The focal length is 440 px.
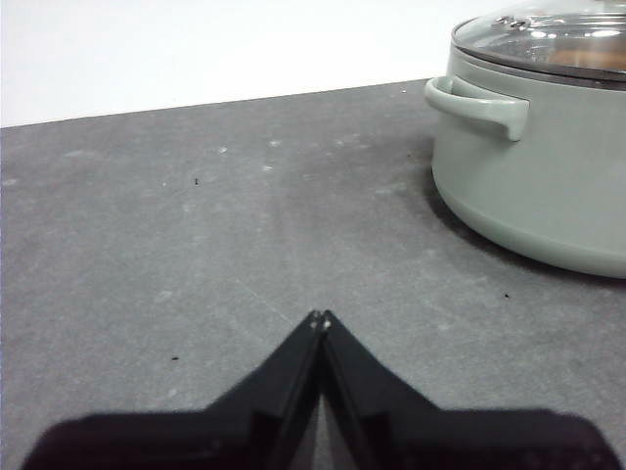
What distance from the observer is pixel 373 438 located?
6.5 cm

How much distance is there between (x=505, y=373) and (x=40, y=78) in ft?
2.330

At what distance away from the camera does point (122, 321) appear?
0.303m

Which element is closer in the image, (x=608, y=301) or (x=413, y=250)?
(x=608, y=301)

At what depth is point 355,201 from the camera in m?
0.421

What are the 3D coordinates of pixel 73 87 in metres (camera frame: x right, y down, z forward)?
(-0.364, -0.219, 0.660)

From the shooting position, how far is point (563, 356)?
257 millimetres

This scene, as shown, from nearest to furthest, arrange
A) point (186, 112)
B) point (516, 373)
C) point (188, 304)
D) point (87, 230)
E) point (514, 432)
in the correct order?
point (514, 432)
point (516, 373)
point (188, 304)
point (87, 230)
point (186, 112)

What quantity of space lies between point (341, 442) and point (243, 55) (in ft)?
2.254

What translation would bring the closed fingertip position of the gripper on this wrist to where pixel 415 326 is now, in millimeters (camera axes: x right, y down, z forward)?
(61, 31, 151)

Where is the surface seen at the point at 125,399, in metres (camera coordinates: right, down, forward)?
(-0.110, 0.092, 0.252)

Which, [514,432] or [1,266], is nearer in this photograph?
[514,432]

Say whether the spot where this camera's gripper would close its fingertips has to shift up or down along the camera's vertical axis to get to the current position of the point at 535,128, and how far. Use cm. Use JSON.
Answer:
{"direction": "up", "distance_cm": 9.0}

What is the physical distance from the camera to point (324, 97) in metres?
0.699

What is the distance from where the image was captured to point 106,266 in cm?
35.6

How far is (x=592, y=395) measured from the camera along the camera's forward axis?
23.5 cm

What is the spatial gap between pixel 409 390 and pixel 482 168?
0.248m

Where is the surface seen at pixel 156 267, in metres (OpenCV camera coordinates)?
(-0.129, 0.025, 0.351)

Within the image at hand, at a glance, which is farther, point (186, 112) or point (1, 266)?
point (186, 112)

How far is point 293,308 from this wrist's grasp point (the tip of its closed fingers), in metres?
0.174

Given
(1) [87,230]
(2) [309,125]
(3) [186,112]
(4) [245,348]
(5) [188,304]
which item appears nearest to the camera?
(4) [245,348]

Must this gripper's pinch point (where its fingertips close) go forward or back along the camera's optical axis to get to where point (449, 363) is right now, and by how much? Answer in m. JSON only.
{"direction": "forward", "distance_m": 0.125}

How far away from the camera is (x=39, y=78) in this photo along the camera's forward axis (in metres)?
0.643

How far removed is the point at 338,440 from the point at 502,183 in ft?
0.797

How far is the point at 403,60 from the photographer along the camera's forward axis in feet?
2.440

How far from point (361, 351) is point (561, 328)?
22.2 cm

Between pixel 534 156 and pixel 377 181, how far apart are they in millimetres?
195
